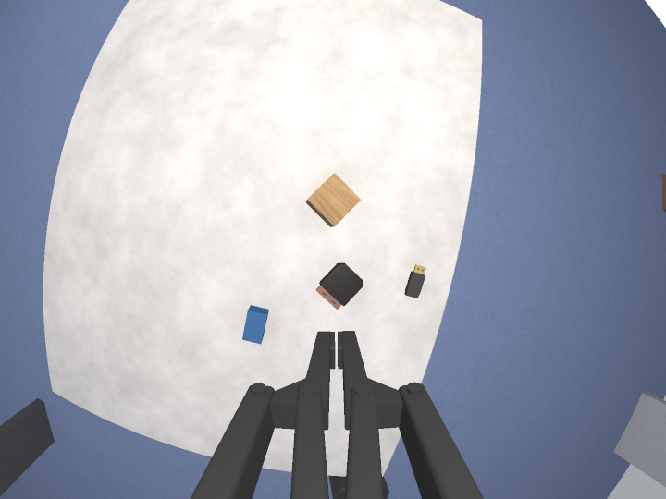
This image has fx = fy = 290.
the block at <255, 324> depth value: 30.2 centimetres
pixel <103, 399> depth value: 30.3 centimetres
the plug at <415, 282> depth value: 33.5 centimetres
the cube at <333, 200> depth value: 28.8 centimetres
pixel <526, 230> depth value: 102.9 centimetres
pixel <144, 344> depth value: 30.8 centimetres
